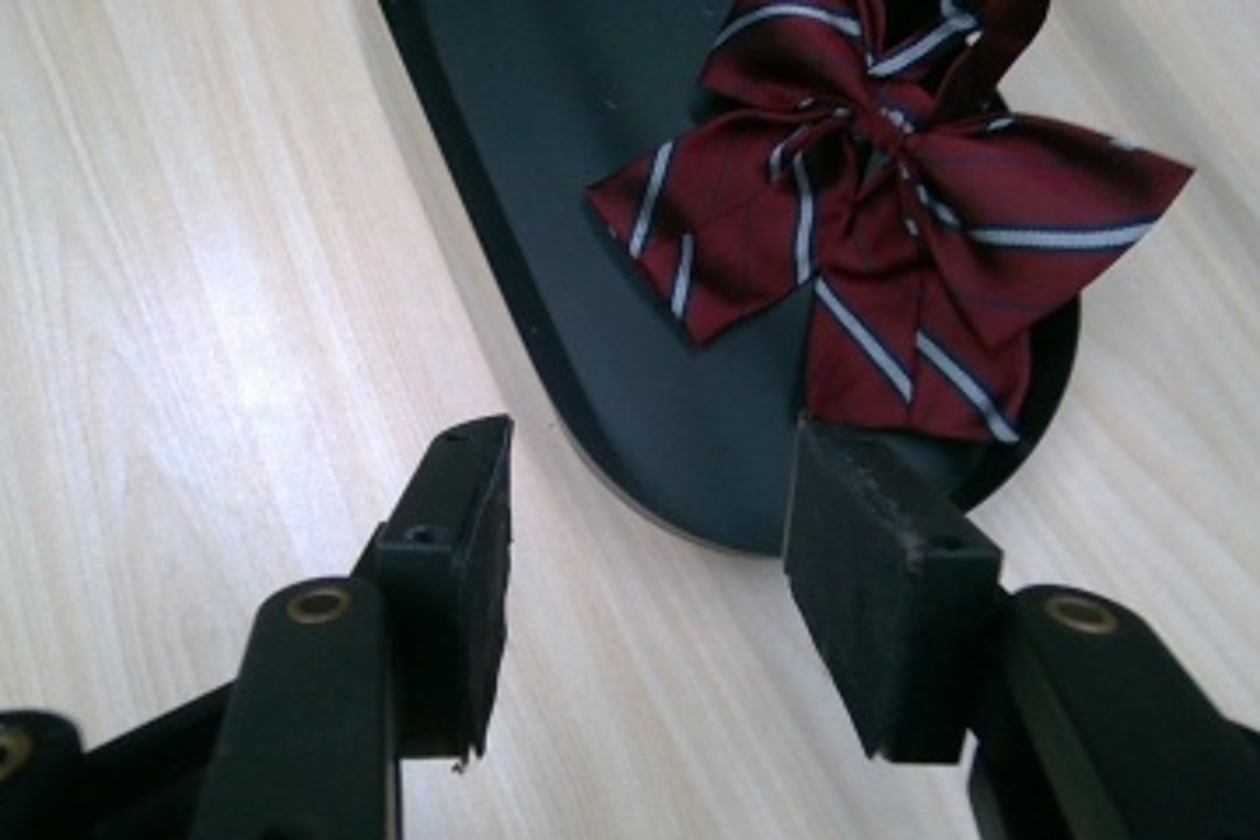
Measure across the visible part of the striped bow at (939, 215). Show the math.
Real size ≈ 12.5 cm
Edge pixels: (709, 65), (1069, 300)
Apparent size = sqrt((1069 - 709)^2 + (300 - 65)^2) = 430 px
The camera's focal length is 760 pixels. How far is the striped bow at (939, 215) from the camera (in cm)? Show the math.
Depth = focal length * real size / apparent size = 760 * 12.5 / 430 = 22.1 cm
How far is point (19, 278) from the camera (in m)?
0.251
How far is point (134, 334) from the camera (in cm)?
24.6
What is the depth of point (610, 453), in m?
0.233
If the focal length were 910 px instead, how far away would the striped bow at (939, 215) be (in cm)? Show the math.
Depth = focal length * real size / apparent size = 910 * 12.5 / 430 = 26.5 cm
